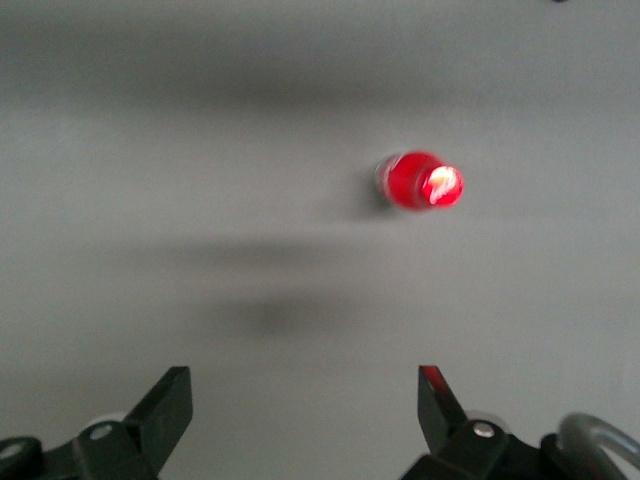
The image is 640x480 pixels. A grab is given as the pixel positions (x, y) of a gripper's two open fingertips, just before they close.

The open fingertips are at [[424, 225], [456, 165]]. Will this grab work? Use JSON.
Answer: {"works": true}

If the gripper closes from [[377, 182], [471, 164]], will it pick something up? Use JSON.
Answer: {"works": true}

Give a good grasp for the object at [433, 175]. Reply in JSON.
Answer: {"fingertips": [[413, 224], [423, 145]]}

